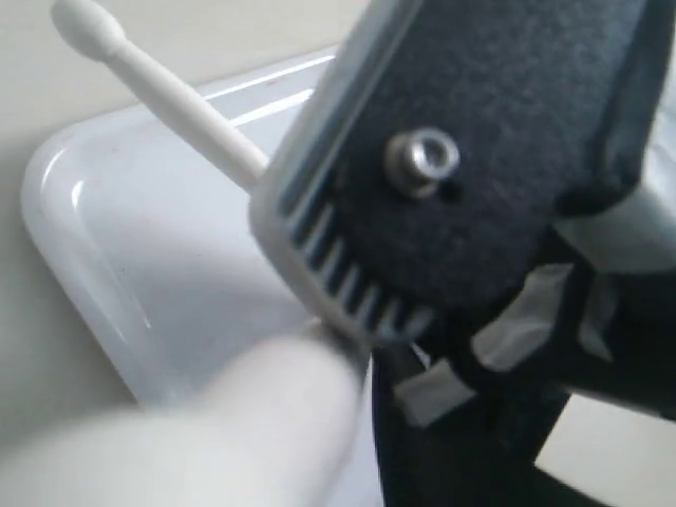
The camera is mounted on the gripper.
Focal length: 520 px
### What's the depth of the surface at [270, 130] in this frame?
Approximately 24.5 centimeters

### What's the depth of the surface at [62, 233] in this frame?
Approximately 17.1 centimeters

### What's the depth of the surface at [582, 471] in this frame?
Approximately 30.5 centimeters

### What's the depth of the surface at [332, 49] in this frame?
Approximately 29.1 centimeters

